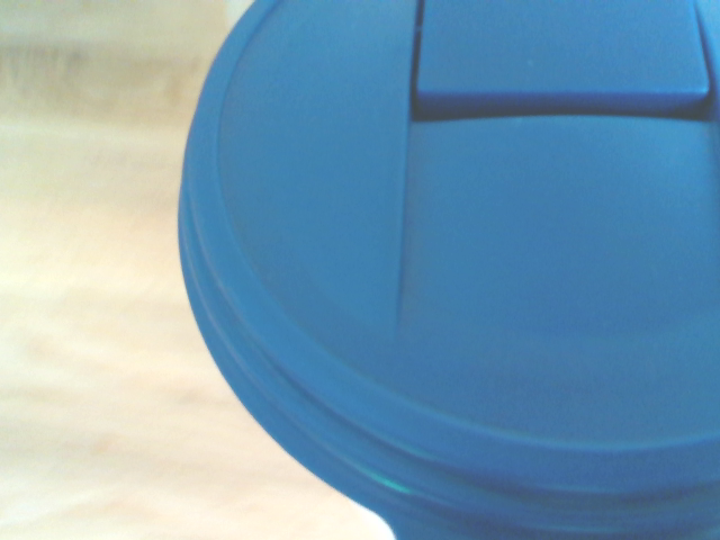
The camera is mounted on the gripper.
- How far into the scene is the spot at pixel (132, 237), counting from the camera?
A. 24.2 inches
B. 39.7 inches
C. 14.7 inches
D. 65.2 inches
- C
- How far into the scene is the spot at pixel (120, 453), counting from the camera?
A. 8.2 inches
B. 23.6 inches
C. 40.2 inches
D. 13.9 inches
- D
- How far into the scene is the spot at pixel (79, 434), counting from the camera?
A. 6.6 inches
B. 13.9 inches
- B
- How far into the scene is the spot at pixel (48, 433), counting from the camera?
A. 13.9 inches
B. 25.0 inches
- A
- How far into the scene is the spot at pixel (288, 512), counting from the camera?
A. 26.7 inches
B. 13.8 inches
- B
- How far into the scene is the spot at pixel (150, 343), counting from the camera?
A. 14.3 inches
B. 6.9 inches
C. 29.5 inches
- A
